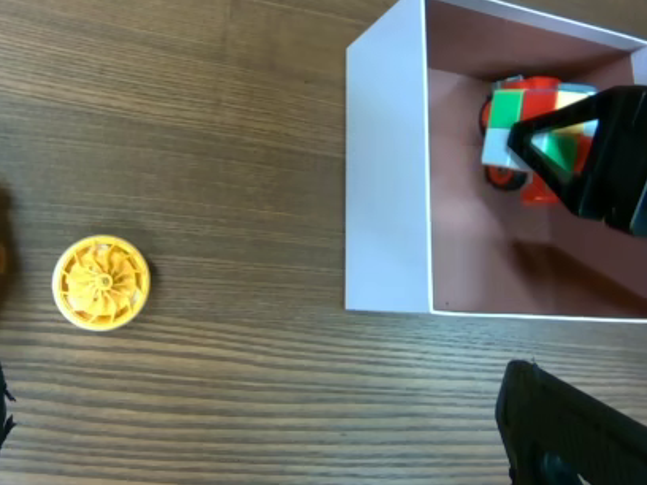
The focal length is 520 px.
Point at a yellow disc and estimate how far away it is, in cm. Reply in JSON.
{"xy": [100, 273], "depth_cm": 27.4}
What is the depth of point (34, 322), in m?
0.28
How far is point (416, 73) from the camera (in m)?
0.29
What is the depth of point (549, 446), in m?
0.08
